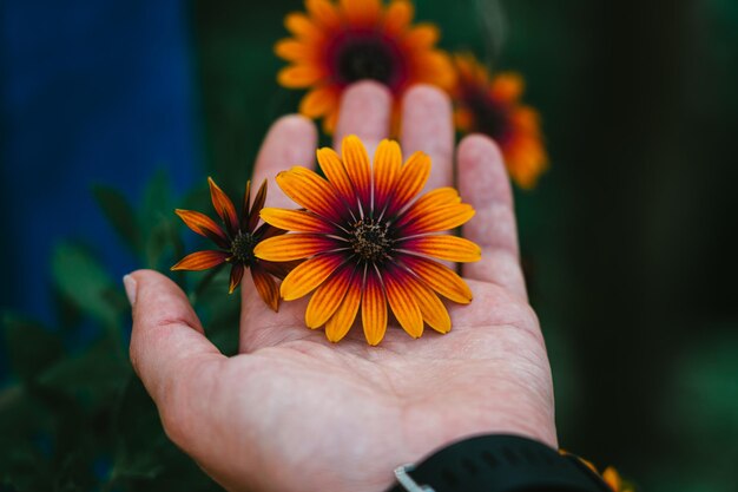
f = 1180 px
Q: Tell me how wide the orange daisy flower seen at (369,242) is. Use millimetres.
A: My estimate is 60 mm.
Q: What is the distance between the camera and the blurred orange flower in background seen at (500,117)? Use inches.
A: It's about 16.8 in away.
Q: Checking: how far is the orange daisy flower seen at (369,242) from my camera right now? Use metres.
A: 0.320 m.
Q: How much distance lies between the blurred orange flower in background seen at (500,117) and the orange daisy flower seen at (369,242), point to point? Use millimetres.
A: approx 125 mm
